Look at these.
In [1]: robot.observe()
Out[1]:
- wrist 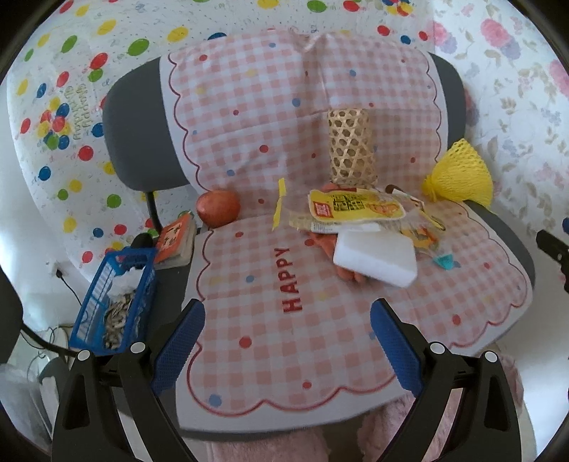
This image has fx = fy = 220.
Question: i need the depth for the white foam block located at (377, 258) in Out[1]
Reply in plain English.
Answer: The white foam block located at (377, 258) in Out[1] sits 22.3 cm from the camera.

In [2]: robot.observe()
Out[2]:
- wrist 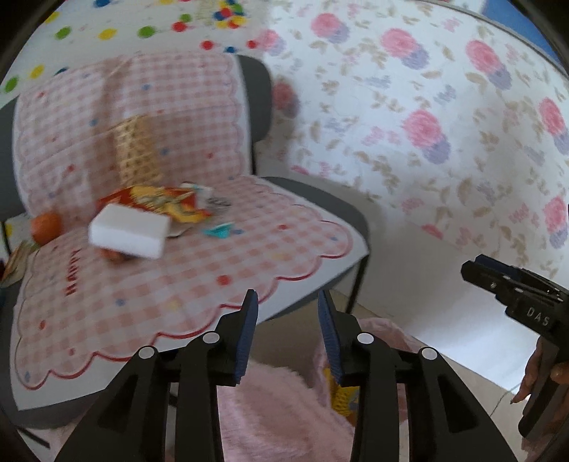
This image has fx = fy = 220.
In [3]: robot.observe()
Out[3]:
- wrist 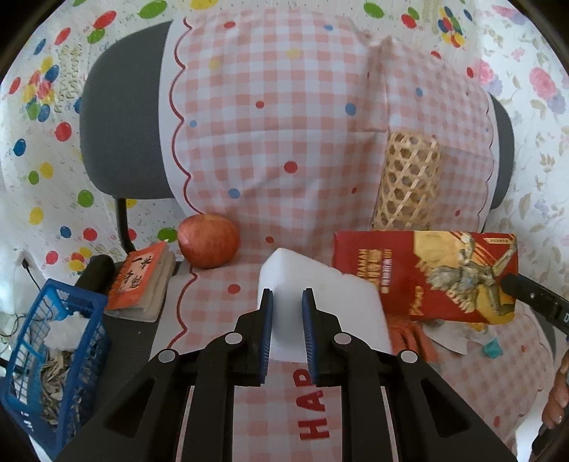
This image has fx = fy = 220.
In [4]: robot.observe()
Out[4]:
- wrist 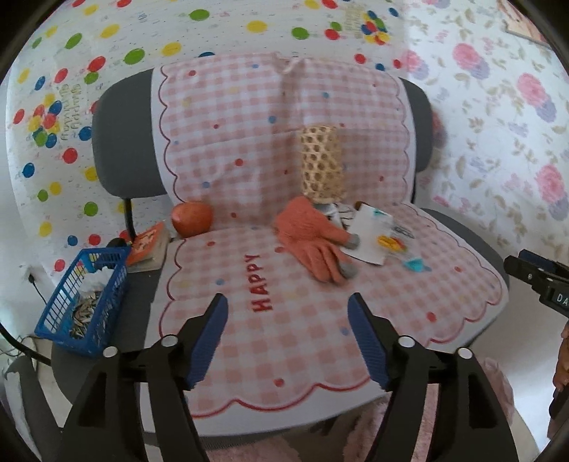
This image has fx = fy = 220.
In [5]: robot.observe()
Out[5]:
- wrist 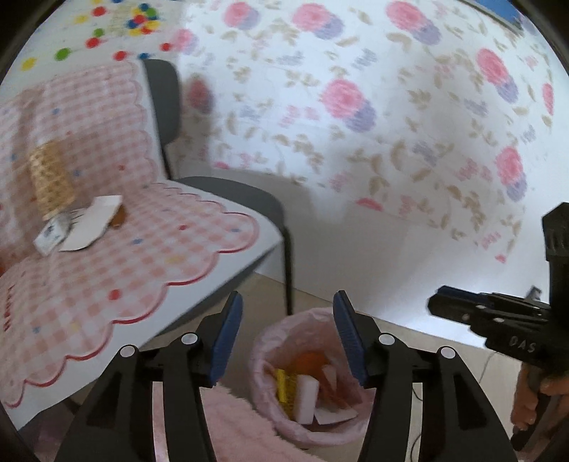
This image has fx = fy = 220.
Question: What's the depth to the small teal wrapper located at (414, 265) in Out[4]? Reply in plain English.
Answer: The small teal wrapper located at (414, 265) in Out[4] has a depth from the camera of 30.5 cm.

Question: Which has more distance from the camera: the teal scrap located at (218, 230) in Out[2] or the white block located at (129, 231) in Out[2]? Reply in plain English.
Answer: Between the white block located at (129, 231) in Out[2] and the teal scrap located at (218, 230) in Out[2], the object deeper in the scene is the teal scrap.

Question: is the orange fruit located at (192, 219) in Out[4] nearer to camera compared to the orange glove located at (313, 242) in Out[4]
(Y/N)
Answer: N

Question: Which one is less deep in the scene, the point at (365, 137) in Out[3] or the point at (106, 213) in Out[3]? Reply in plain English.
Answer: Of the two, the point at (365, 137) in Out[3] and the point at (106, 213) in Out[3], the one nearest the camera is the point at (365, 137) in Out[3].

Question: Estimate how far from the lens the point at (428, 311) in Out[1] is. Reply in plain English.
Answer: Relative to the camera, the point at (428, 311) in Out[1] sits at a depth of 21.8 cm.

